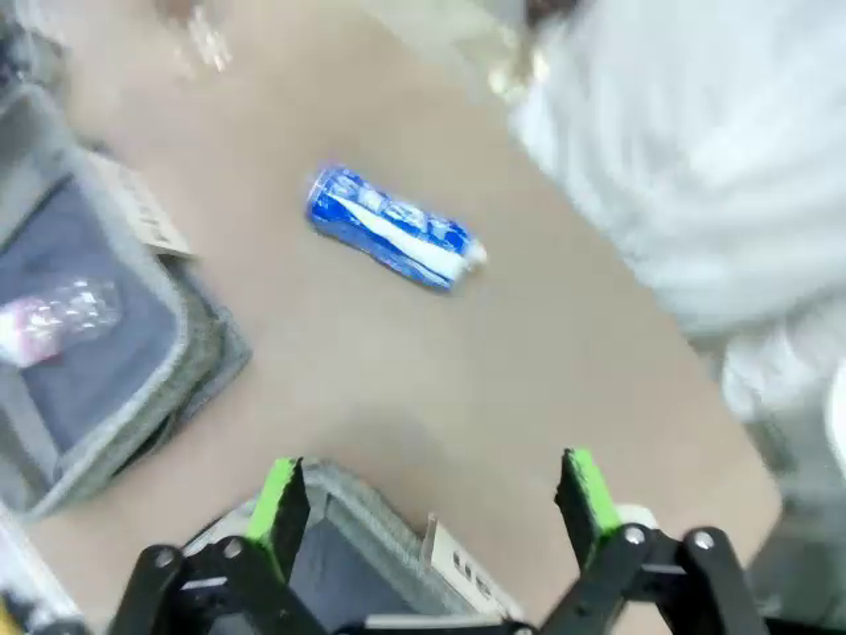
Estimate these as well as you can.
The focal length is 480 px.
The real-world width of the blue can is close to 0.054m.
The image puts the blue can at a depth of 0.351m.
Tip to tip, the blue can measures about 0.136m.
